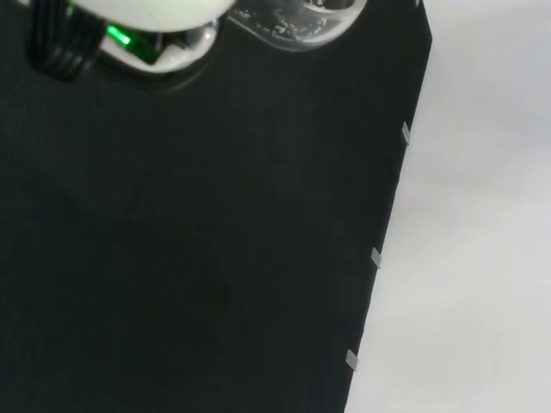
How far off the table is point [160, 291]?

0 mm

